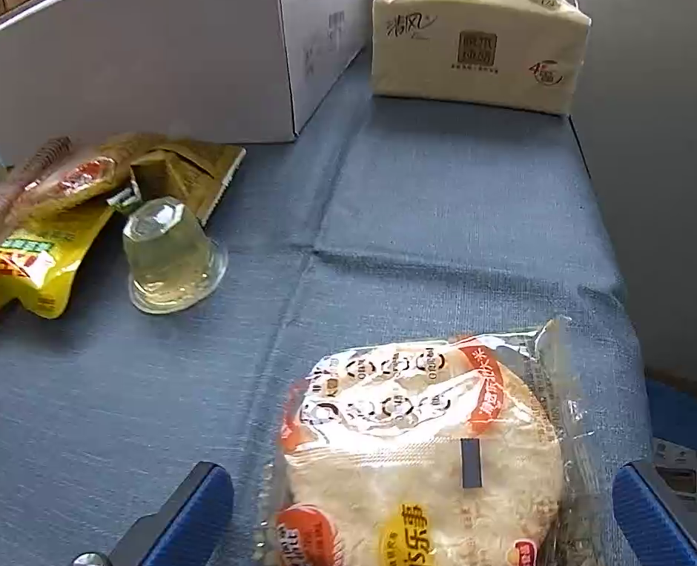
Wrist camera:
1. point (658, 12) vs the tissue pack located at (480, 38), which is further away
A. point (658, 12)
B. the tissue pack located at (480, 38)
A
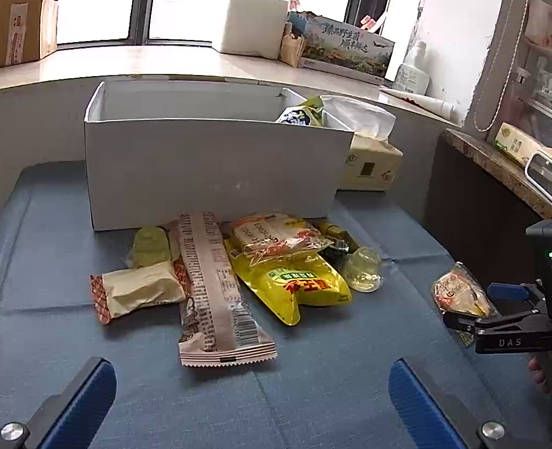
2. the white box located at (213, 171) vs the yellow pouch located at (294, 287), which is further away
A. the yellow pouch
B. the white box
B
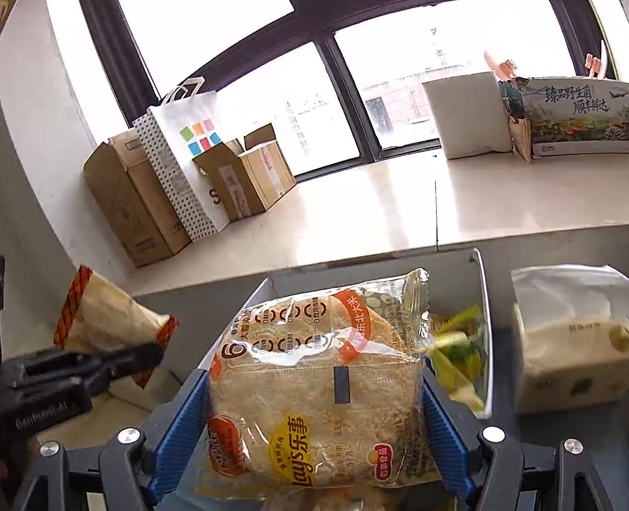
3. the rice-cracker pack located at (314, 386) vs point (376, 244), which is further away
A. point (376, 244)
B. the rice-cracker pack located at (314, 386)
A
